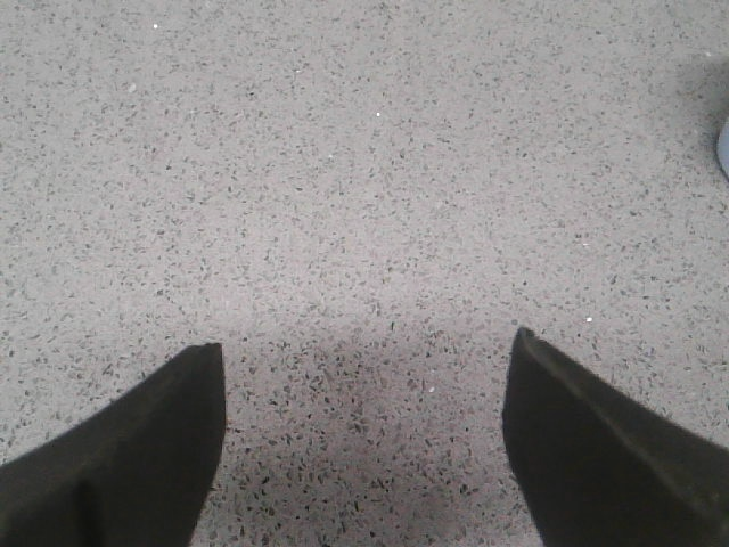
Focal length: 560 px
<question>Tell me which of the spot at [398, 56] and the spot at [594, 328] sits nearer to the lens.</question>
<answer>Of the spot at [594, 328] and the spot at [398, 56], the one nearer the lens is the spot at [594, 328].</answer>
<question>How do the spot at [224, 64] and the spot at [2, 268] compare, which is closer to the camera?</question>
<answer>The spot at [224, 64] and the spot at [2, 268] differ in depth, and the closer of them is the spot at [2, 268].</answer>
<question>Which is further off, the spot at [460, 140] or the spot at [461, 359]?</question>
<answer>For the spot at [460, 140] versus the spot at [461, 359], the deeper object is the spot at [460, 140].</answer>
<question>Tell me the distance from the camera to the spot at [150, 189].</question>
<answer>The spot at [150, 189] sits 10.6 inches from the camera.</answer>
